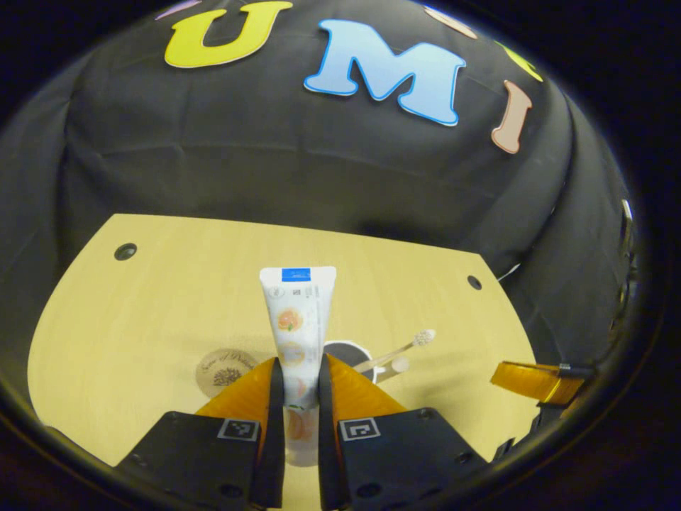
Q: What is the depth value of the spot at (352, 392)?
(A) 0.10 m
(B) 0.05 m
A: (A)
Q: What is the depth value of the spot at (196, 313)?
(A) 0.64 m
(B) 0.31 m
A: (B)
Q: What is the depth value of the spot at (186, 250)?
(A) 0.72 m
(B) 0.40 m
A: (B)
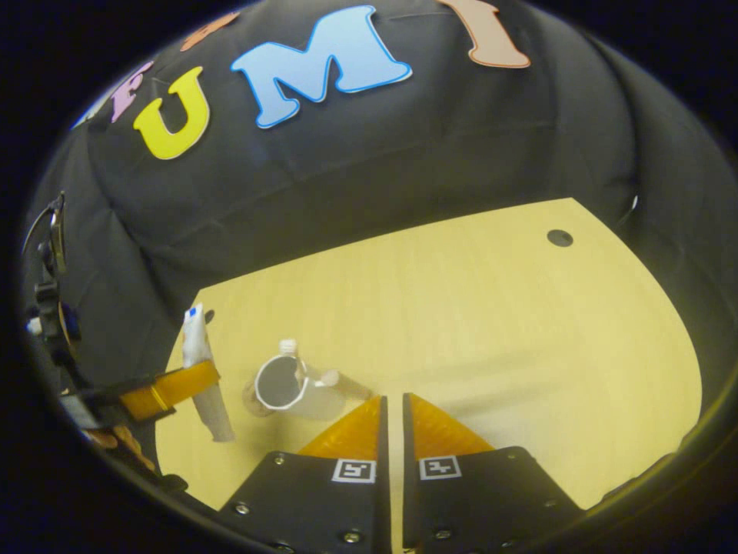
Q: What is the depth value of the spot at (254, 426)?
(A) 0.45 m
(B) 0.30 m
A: (B)
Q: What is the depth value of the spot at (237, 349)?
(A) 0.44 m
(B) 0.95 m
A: (A)
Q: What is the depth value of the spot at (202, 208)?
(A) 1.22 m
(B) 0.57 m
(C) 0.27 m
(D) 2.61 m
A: (B)
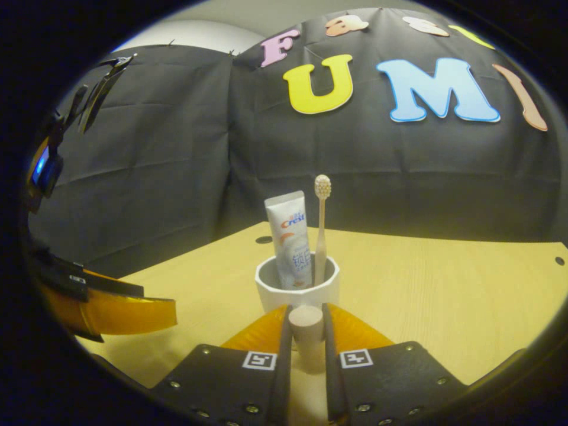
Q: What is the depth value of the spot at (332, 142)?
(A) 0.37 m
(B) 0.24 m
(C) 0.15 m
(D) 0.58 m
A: (D)
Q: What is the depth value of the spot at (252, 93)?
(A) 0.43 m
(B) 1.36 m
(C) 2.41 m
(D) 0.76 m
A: (D)
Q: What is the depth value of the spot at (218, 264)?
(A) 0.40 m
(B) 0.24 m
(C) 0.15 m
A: (A)
